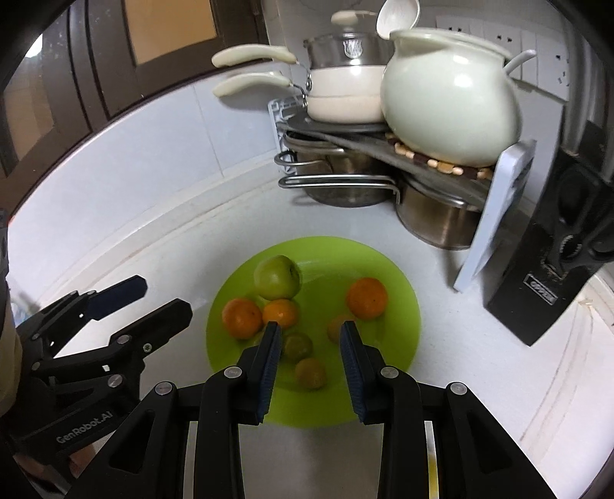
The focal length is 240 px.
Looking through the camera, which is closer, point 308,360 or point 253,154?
point 308,360

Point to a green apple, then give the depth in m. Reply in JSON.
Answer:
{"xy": [277, 277], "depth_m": 0.235}

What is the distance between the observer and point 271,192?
0.441 m

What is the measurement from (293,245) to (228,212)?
191 mm

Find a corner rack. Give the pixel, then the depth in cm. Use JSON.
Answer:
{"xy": [383, 142], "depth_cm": 24.1}

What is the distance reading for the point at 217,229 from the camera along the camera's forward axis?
385mm

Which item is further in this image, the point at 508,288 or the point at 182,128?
the point at 182,128

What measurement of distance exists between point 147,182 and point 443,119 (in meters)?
0.454

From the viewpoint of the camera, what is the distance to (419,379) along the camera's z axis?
184mm

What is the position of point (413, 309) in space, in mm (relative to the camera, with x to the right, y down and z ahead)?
(101, 45, 214)

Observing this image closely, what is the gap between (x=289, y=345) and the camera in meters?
0.201

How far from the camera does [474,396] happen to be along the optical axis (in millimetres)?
57

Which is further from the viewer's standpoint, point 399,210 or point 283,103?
point 283,103

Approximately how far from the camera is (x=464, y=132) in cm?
14.1

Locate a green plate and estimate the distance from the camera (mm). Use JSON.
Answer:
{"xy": [399, 337], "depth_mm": 202}

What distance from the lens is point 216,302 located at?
9.98 inches

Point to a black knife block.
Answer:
(549, 271)

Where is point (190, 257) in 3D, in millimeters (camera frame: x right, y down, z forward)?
(-195, -9, 347)

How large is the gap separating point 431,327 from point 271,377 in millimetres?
195

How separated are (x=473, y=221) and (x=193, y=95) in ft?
1.542

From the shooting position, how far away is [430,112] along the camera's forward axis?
148mm
